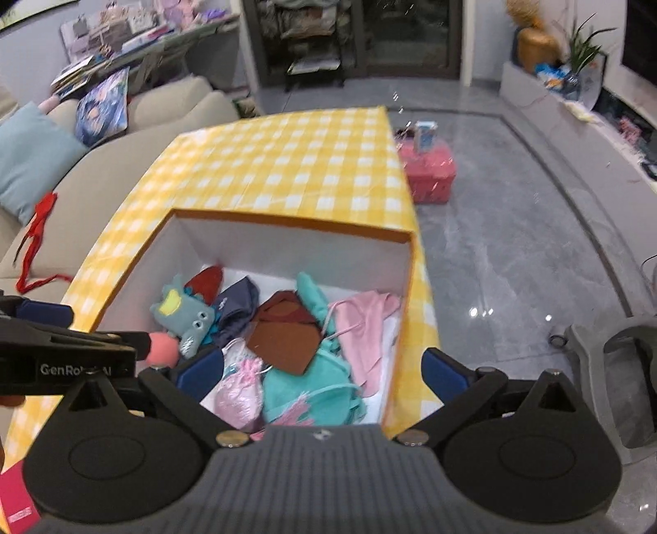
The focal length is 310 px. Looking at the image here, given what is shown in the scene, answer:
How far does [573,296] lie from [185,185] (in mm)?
1100

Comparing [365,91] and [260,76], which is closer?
[365,91]

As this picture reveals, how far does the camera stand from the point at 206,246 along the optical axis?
36.6 centimetres

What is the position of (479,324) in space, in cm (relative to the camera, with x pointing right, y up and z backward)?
(41.3, -12.5, -73.3)

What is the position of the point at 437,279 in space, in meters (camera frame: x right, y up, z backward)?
(0.327, -0.008, -0.837)

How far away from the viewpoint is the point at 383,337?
0.321 m

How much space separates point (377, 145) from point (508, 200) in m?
0.743

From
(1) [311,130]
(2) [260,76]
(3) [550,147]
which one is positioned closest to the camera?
(1) [311,130]

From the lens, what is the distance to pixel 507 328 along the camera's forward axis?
0.710 meters

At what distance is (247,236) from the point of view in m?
0.328

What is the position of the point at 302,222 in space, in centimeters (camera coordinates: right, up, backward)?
(-2.0, 5.1, -28.9)

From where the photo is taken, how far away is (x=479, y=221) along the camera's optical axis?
951 mm

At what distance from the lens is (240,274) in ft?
1.274

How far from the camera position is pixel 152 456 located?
1.93 inches

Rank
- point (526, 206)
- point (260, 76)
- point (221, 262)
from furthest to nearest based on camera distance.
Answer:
point (260, 76)
point (526, 206)
point (221, 262)

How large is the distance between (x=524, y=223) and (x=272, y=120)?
2.945 feet

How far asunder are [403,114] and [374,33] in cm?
95.8

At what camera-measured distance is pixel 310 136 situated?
0.618 metres

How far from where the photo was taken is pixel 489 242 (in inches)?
35.04

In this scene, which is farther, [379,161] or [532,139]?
[532,139]

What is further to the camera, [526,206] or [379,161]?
[526,206]

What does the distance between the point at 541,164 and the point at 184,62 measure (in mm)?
2429

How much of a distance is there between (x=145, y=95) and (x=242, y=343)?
4.149 ft
